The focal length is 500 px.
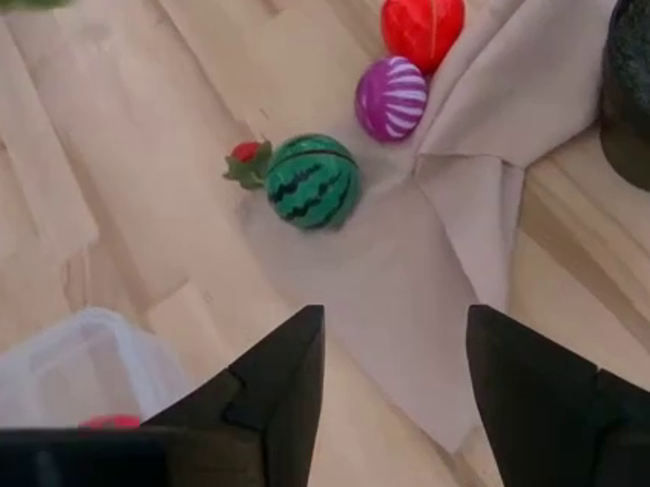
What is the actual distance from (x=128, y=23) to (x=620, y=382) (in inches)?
19.96

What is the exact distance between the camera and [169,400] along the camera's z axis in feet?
0.954

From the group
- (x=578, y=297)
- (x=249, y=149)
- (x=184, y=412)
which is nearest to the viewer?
(x=184, y=412)

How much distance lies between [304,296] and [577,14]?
9.75 inches

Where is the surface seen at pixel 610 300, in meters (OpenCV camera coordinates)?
(0.176, 0.035, 0.294)

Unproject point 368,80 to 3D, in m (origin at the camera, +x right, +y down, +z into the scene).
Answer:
(0.030, -0.109, 0.330)

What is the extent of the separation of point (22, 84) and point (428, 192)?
395 mm

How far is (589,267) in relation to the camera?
30.3 cm

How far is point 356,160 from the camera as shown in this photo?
1.150 feet

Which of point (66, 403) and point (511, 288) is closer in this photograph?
point (511, 288)

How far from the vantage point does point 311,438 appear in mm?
90

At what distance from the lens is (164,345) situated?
0.362m

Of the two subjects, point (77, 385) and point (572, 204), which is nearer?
point (572, 204)

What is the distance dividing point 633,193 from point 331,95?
225mm

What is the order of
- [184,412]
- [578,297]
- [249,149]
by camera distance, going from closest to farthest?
[184,412], [578,297], [249,149]

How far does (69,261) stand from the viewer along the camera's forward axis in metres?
0.405

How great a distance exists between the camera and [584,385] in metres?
0.067

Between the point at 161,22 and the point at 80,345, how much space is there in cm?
30.1

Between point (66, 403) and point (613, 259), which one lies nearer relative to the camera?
point (613, 259)

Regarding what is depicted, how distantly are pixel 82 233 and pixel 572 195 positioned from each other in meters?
0.370

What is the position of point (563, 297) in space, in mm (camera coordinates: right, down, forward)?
(149, 34, 302)

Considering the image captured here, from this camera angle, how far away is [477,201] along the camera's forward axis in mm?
314

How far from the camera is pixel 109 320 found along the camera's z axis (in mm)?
283
